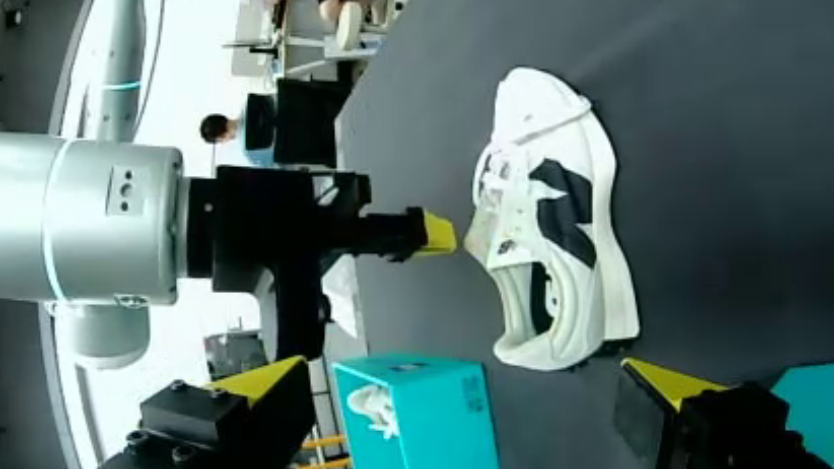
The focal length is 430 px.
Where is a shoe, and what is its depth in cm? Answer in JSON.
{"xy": [542, 240], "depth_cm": 33.3}
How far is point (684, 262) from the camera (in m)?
0.311
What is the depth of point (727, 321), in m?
0.274
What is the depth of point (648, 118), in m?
0.336
